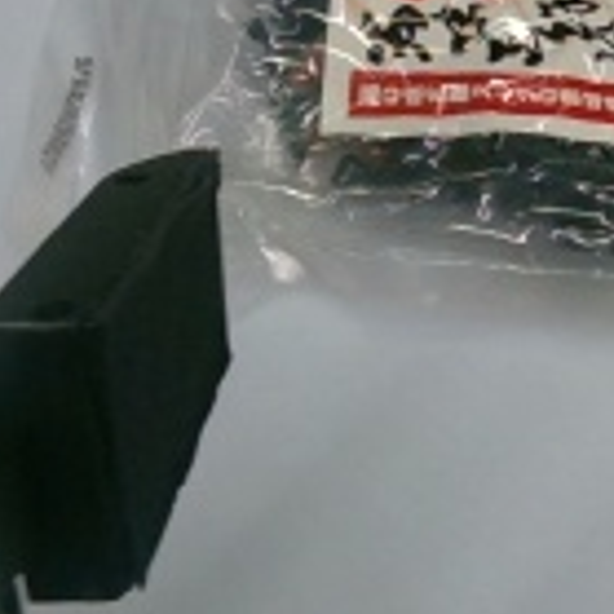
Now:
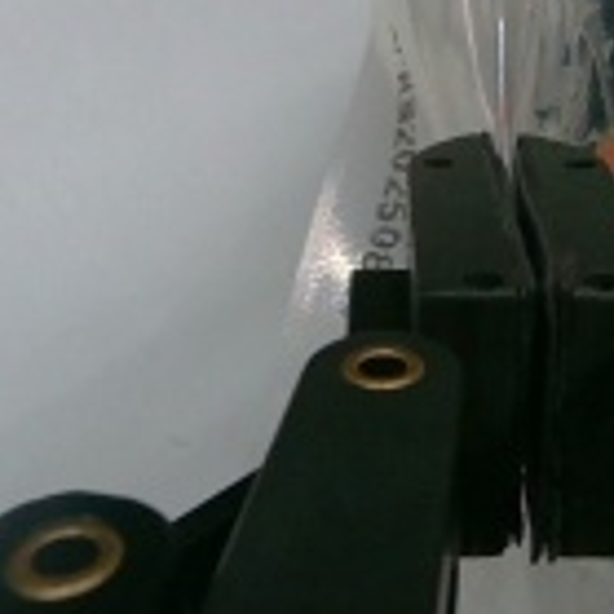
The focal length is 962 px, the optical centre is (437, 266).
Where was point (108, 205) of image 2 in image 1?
[0, 37]
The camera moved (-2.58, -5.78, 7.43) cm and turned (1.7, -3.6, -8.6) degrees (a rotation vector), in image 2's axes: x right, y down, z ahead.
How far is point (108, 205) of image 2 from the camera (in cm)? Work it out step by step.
Same point in image 1: (0, 37)
Lens distortion: small
Without the rotation = (0, 37) rotated by (-1.7, 3.6, 8.6) degrees = (109, 16)
Parallax in y = 16 − 205 = -189 px
Pixels from centre = 16 − 266 = -250 px
Depth = (focal length × move down − pixels from centre × move ahead) ÷ parallax = (962 × (-5.78) − (-250) × 7.43) ÷ (-189) = (-5560.36 − (-1857.5)) ÷ (-189) = -3702.86 ÷ (-189) = 19.6 cm
